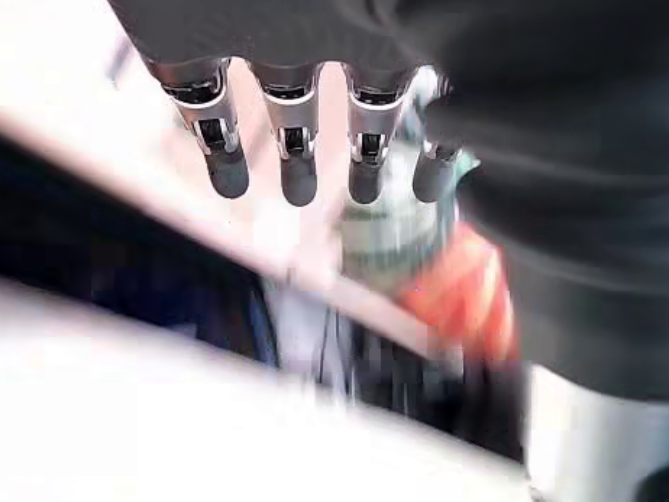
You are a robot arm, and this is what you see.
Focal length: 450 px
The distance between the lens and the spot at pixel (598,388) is 5.3cm.
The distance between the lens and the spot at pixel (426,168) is 16.2cm.
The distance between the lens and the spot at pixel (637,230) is 4.8cm.
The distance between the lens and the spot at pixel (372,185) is 17.7cm.
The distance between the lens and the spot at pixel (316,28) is 7.7cm.
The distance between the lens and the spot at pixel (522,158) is 5.2cm.
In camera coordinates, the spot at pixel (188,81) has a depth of 11.8cm.
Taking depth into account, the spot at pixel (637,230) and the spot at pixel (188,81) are 10.6cm apart.
